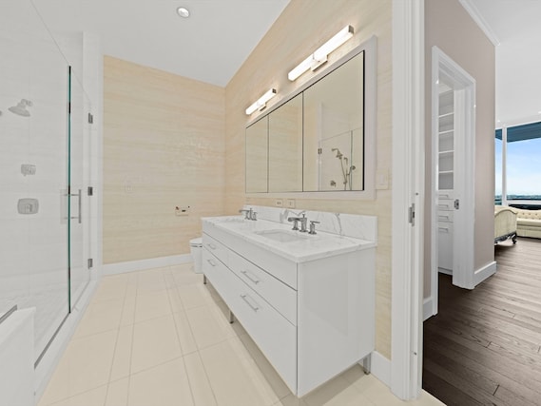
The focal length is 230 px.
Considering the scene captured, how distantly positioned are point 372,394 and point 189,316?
141cm

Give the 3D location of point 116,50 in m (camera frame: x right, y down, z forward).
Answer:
(-1.83, -1.81, 2.75)

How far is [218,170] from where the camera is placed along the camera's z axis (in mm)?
3563

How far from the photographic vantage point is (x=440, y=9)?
1.87 metres

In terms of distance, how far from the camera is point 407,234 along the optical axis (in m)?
1.12

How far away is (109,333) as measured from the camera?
169 cm

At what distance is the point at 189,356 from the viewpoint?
1447 millimetres

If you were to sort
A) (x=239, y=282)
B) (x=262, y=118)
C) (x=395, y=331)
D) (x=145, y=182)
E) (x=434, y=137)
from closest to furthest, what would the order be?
(x=395, y=331), (x=239, y=282), (x=434, y=137), (x=262, y=118), (x=145, y=182)

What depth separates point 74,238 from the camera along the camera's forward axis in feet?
7.32

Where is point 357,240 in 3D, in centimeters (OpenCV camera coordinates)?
(50, 21, 133)

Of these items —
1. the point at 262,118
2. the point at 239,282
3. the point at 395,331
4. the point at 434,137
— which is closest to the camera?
the point at 395,331

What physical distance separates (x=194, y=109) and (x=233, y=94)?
0.61 metres

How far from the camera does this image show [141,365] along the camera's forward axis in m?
1.37

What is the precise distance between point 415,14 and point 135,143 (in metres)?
3.08

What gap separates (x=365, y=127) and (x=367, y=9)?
0.69 m

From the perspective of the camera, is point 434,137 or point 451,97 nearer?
point 434,137

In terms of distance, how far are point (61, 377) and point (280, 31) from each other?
301cm

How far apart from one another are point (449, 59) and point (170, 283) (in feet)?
11.5

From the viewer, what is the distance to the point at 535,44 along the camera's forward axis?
9.18ft

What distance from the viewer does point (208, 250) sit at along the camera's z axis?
2254mm

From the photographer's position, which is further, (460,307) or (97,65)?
(97,65)

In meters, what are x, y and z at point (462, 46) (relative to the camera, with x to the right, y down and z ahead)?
(1.81, -1.48, 2.16)

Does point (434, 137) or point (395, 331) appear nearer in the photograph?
point (395, 331)
